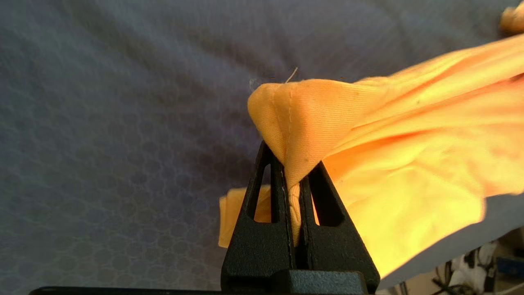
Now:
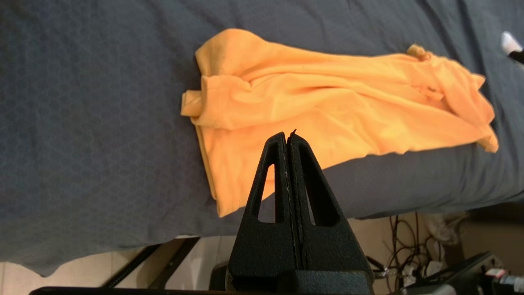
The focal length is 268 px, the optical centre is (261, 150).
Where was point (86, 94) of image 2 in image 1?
[54, 256]
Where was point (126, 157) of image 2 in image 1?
out of view
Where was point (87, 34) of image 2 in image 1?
[38, 147]
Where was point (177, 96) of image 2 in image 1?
[207, 211]
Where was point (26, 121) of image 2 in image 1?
out of view
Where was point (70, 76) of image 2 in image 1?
[19, 233]
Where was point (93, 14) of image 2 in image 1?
[44, 104]
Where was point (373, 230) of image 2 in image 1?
hidden
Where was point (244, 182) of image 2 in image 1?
out of view
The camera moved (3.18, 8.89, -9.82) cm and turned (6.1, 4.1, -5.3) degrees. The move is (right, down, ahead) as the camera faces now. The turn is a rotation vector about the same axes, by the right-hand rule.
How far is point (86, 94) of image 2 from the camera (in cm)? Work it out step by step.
Match in image 1: (54, 256)
Lens distortion: small
Corrected for the turn = (54, 256) rotated by (-6.1, -4.1, 5.3) degrees = (-1, 276)
Disparity in y = 276 − 94 = 182 px
Pixels from centre = 276 − 150 = 126 px
Depth = (focal length × move down − pixels from centre × move ahead) ÷ disparity = (268 × 8.89 − 126 × (-9.82)) ÷ 182 = (2382.52 − (-1237.32)) ÷ 182 = 3619.84 ÷ 182 = 19.9 cm
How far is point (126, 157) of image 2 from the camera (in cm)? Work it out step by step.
Match in image 1: out of view, so can't triangulate
Depth by eye ≈ 21.2 cm
